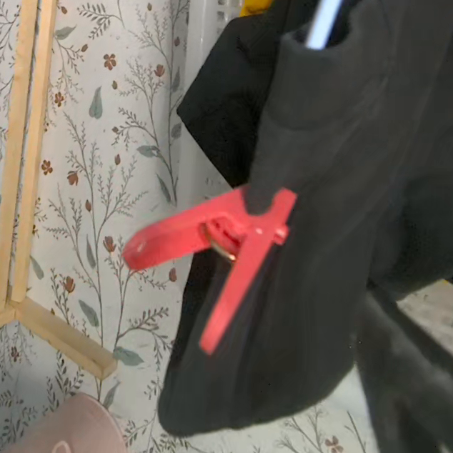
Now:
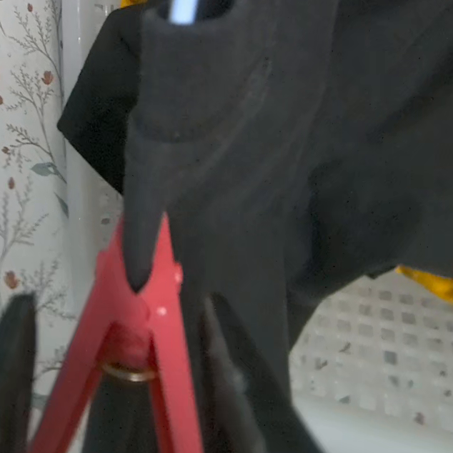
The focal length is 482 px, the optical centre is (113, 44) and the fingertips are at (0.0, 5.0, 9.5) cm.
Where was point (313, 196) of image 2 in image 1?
[406, 203]
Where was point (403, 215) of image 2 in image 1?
out of view
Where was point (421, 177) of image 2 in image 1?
out of view
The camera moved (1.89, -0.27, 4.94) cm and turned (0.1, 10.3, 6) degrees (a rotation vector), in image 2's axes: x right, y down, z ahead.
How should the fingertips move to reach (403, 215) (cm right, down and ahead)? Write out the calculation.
In image 1: out of view, so can't triangulate
Depth ≈ 19.0 cm
Right of the camera ≈ 11.4 cm
Down from the camera ≈ 6.3 cm
From the fingertips = (right, down, depth) − fingertips = (11.4, 6.3, 19.0) − (0.0, 5.0, 9.5) = (11.4, 1.3, 9.5) cm
Is that point where the fingertips would close? no
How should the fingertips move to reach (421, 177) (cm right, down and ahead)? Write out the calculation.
In image 1: out of view, so can't triangulate
Depth ≈ 19.4 cm
Right of the camera ≈ 12.4 cm
Down from the camera ≈ 5.0 cm
From the fingertips = (right, down, depth) − fingertips = (12.4, 5.0, 19.4) − (0.0, 5.0, 9.5) = (12.4, 0.0, 9.9) cm
Is that point where the fingertips would close? no
